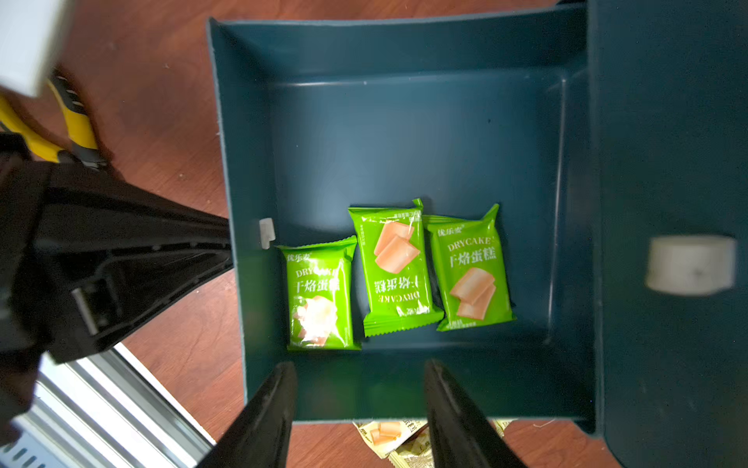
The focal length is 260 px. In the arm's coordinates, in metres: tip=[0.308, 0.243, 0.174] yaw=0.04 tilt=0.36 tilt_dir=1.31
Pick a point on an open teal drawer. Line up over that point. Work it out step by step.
Open teal drawer: at (404, 53)
Going straight down, the gripper lands at: (351, 297)
Error right in the image ≈ 0.030 m
Error up in the image ≈ 0.138 m
Image right, in the arm's axes = (cos(yaw), sin(yaw)) = (cos(0.04), sin(0.04)) = (0.999, 0.040)
Image up, in the arm's axes = (-sin(yaw), cos(yaw)) = (-0.040, 0.999)
Move = error right × image right + error up × image up = 0.030 × (0.999, 0.040) + 0.138 × (-0.040, 0.999) = (0.024, 0.139) m
New position = tip + move = (0.308, 0.243) + (0.024, 0.139) = (0.332, 0.382) m
Length of the move = √(0.024² + 0.139²) = 0.141 m
Already lined up (within 0.02 m)? 0.141 ≥ 0.02, so no
